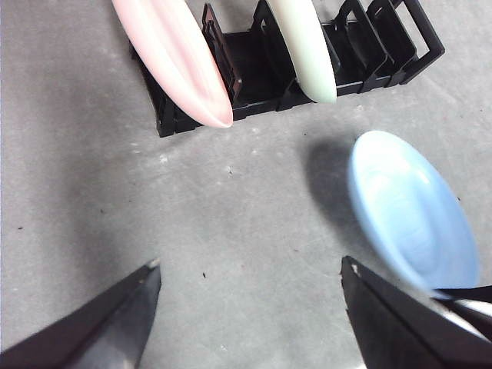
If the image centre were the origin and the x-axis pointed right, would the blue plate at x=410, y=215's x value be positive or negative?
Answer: positive
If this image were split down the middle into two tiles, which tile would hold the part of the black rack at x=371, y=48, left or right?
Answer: right
